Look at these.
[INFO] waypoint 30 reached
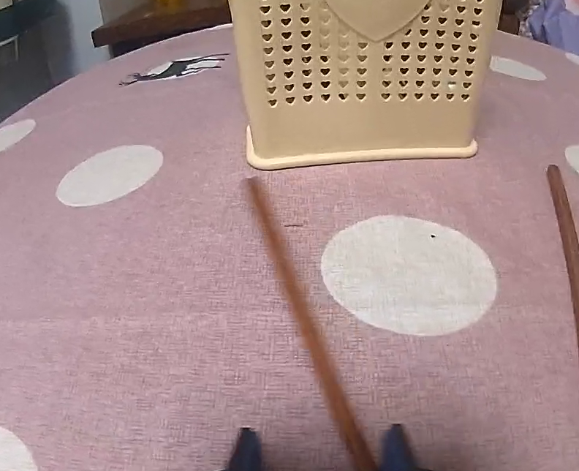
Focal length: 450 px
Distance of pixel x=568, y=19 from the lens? 63.4 cm
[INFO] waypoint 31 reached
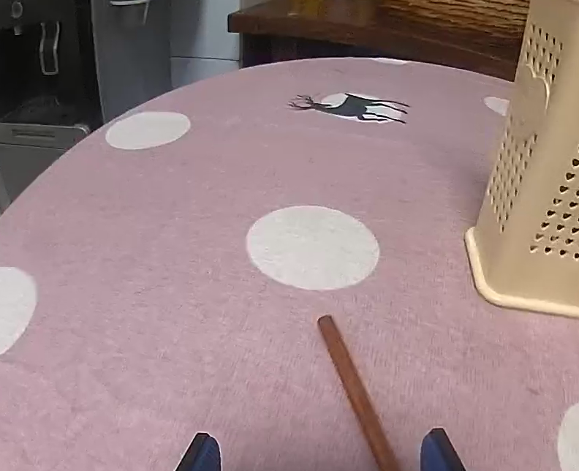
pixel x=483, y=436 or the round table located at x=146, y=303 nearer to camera pixel x=483, y=436
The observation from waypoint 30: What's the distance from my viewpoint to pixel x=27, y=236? 22.6 cm
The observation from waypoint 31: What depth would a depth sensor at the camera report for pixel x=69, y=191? 28.8 cm
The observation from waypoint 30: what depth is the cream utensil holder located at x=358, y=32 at 20.0 cm
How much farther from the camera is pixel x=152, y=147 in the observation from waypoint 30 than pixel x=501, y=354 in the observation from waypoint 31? 9.7 cm
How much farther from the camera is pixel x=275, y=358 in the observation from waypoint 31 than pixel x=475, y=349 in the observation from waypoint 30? 4.1 cm
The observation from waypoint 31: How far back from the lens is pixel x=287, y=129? 35.7 cm
